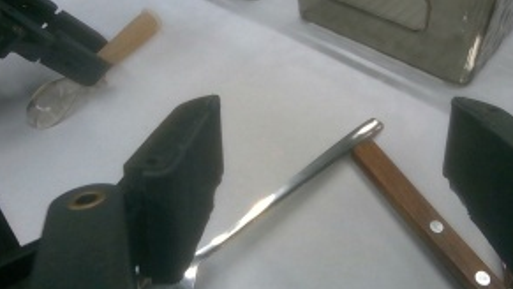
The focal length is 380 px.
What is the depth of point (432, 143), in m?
0.227
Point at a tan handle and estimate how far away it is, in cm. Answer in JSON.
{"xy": [485, 284], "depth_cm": 15.9}
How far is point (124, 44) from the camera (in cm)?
28.2
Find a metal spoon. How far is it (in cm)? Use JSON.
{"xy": [53, 99], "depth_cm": 27.8}
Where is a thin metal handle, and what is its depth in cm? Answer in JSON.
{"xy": [371, 127], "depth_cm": 23.4}
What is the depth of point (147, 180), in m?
0.066
